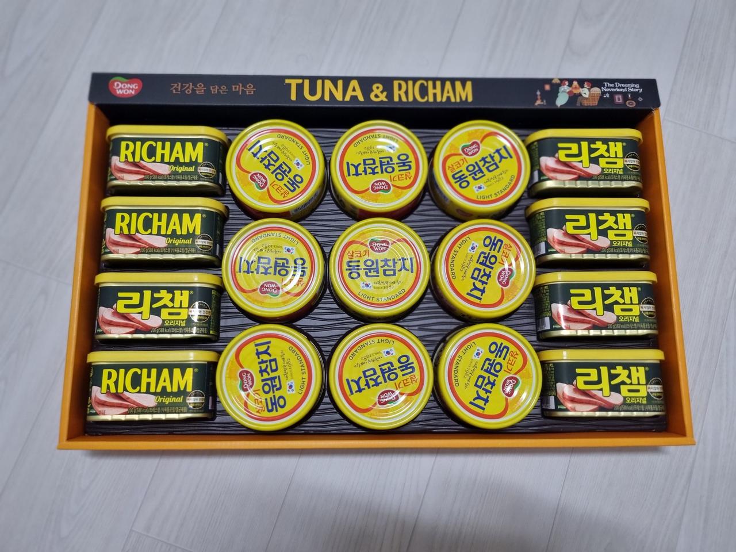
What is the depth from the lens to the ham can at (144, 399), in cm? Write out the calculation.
Edge pixels: (89, 393), (215, 389)
True size across the view ≈ 10.5 cm
Size in the image = √((215 - 89)² + (393 - 389)²) = 126 px
Focal length ≈ 550 px
Distance from the camera = focal length · true size / size in the image = 550 · 10.5 / 126 = 45.8 cm
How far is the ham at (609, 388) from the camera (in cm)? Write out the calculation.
Edge pixels: (542, 383), (663, 384)
True size across the view ≈ 10.5 cm
Size in the image = √((663 - 542)² + (384 - 383)²) = 121 px
Distance from the camera = focal length · true size / size in the image = 550 · 10.5 / 121 = 47.7 cm
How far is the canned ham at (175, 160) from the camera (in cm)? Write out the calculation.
Edge pixels: (108, 158), (225, 161)
True size across the view ≈ 10.5 cm
Size in the image = √((225 - 108)² + (161 - 158)²) = 117 px
Distance from the camera = focal length · true size / size in the image = 550 · 10.5 / 117 = 49.4 cm
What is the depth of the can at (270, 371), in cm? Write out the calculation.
Edge pixels: (215, 377), (324, 377)
True size across the view ≈ 8.6 cm
Size in the image = 324 - 215 = 109 px
Distance from the camera = focal length · true size / size in the image = 550 · 8.6 / 109 = 43.4 cm
